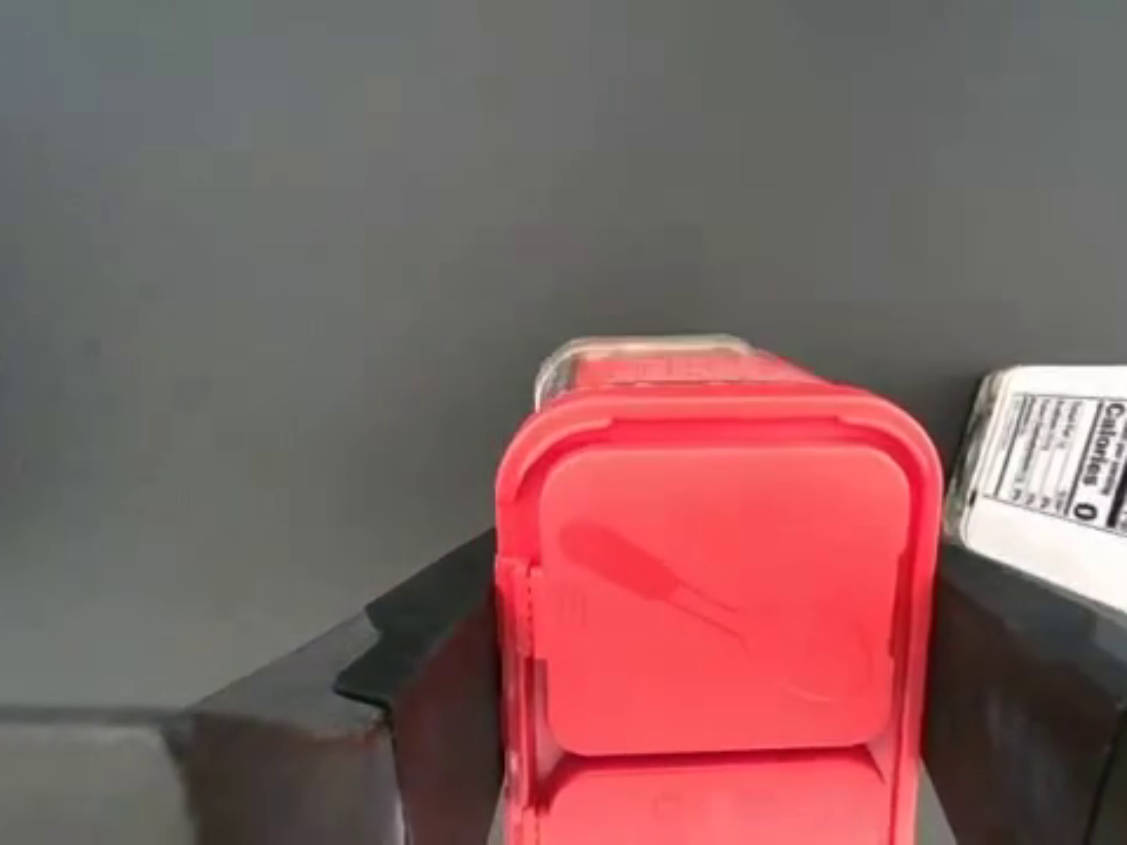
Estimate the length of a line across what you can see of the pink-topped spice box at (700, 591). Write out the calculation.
True span ≈ 4.6 cm
Edge pixels: (496, 591), (930, 591)
Span in the image = 930 - 496 = 434 px
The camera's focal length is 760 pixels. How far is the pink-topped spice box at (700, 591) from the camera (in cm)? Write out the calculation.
Depth = focal length * true span / span in the image = 760 * 4.6 / 434 = 8.1 cm
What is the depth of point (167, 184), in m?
0.149
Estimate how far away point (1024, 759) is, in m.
0.071
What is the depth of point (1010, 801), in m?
0.073
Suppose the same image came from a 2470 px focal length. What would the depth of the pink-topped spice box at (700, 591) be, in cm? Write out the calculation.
Depth = focal length * true span / span in the image = 2470 * 4.6 / 434 = 26.2 cm
